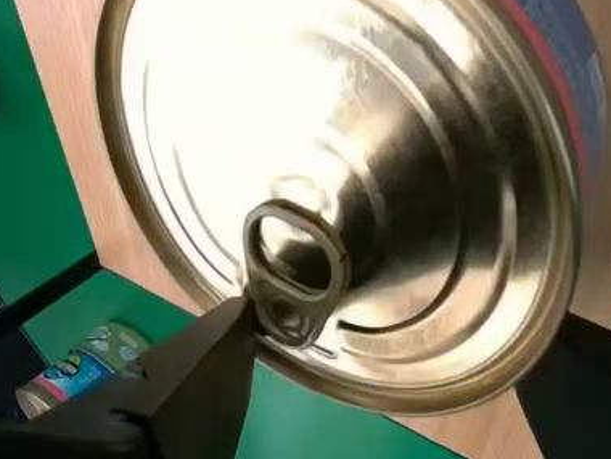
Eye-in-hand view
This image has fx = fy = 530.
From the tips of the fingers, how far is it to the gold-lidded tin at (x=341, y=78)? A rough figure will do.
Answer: Looks like 5 cm.
